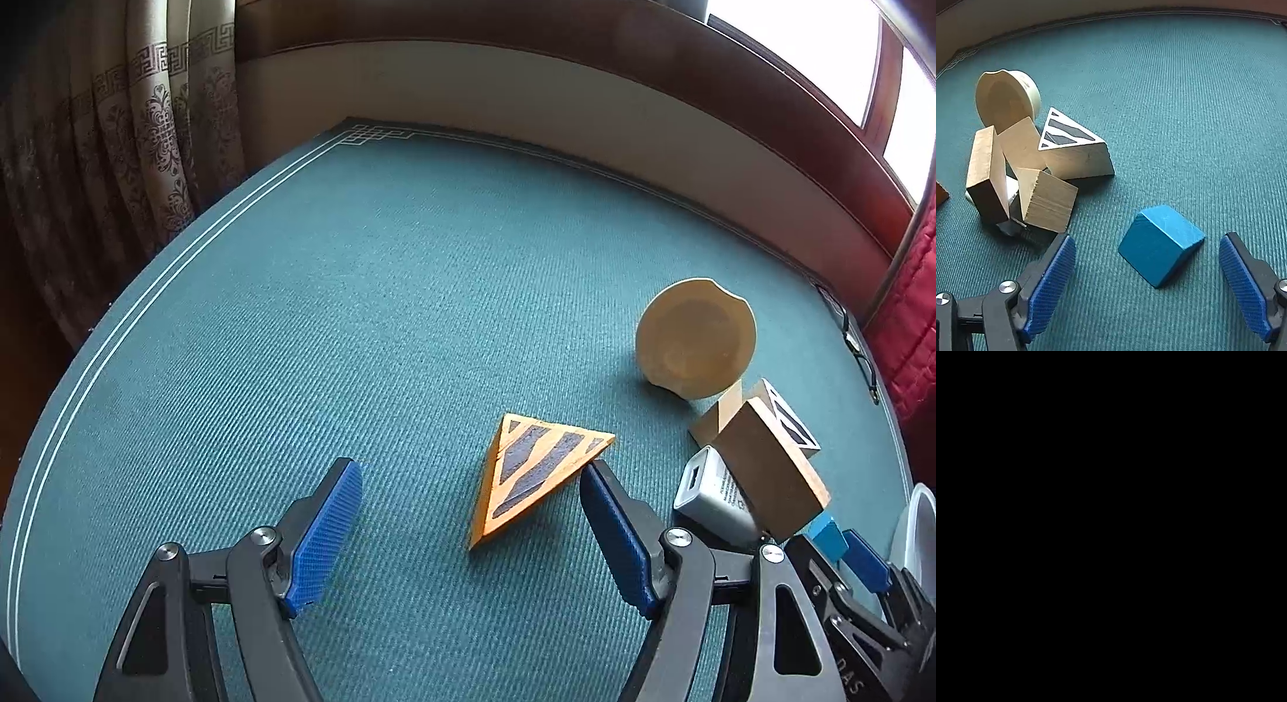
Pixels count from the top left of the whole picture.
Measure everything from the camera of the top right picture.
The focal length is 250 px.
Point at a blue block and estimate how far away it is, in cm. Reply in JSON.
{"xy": [1162, 246], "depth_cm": 11.1}
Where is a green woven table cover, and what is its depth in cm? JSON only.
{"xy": [1209, 113], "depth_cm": 18.7}
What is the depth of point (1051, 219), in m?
0.126
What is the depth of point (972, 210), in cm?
14.8
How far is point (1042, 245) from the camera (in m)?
0.131
